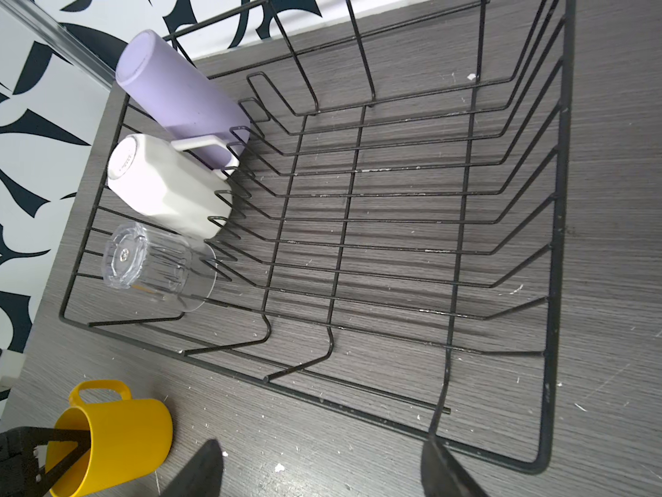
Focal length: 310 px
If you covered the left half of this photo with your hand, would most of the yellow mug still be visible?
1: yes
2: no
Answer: 2
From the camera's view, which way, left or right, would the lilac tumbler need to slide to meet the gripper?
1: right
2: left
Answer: 1
